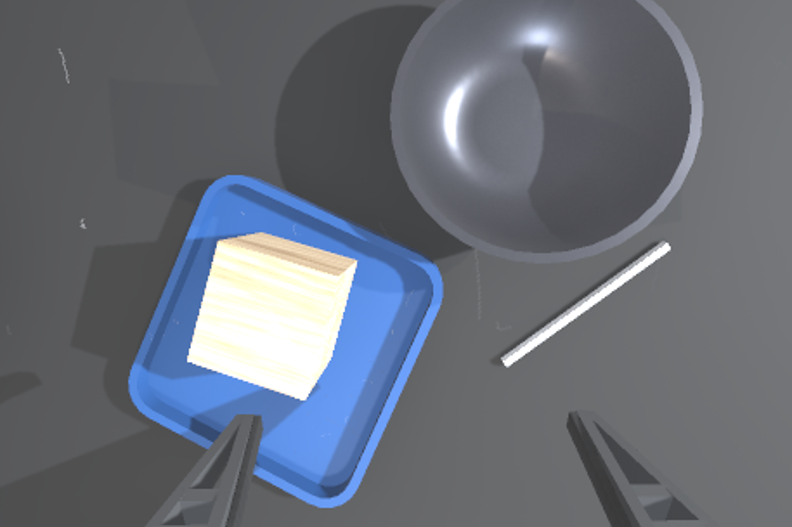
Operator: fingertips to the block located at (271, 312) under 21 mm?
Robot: no
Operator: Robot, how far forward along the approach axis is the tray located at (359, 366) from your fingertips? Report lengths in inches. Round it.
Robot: 2 in
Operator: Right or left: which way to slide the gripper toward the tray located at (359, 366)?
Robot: left
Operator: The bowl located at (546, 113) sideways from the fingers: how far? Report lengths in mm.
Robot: 50 mm to the right
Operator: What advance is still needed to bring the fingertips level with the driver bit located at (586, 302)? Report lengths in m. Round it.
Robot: 0.05 m
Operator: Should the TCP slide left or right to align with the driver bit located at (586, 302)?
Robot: right
